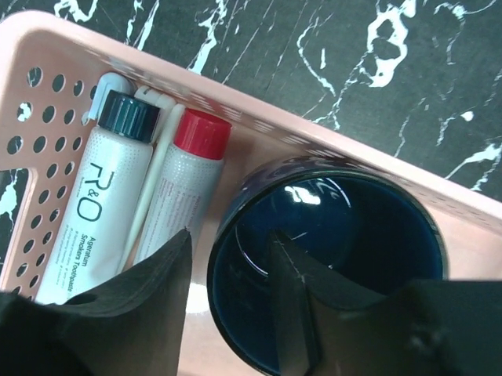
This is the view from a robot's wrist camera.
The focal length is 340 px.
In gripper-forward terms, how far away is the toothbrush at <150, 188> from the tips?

Approximately 3.6cm.

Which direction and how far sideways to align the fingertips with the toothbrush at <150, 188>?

3.6cm left.

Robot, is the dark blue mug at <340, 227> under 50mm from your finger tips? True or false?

False.

